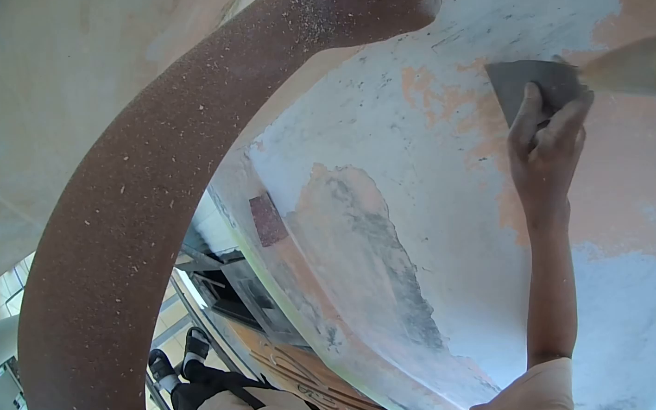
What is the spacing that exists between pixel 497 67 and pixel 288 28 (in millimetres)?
194

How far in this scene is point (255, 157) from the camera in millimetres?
550

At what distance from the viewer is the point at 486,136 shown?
256 millimetres

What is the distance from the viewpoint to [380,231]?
423mm

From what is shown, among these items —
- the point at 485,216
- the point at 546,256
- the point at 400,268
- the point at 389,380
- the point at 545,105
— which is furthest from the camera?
the point at 389,380

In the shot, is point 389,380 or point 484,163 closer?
point 484,163

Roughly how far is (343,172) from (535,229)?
0.276m

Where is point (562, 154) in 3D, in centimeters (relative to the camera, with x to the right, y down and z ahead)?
(16.4, -3.5, 14.8)

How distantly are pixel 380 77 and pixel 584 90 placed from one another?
0.225 metres

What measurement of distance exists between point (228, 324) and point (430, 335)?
262.9 cm

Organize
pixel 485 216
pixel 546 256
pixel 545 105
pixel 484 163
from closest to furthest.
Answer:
pixel 545 105 → pixel 546 256 → pixel 484 163 → pixel 485 216

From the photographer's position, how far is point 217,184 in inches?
20.49

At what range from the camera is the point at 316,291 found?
1.994ft

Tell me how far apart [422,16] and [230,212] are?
0.476 meters

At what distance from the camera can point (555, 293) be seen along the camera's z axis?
0.694 feet

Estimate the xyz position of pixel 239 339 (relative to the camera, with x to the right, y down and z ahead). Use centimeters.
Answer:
(-93.8, 137.5, 259.9)

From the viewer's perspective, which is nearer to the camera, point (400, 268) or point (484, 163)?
point (484, 163)

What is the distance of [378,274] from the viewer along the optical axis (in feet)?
1.545

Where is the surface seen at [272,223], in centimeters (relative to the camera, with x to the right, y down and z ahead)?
(-11.0, 3.6, 56.2)

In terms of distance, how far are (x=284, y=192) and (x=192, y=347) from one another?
95.0 cm

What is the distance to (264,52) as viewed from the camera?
11.7 centimetres

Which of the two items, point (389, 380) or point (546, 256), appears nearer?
point (546, 256)

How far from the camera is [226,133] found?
0.365 feet
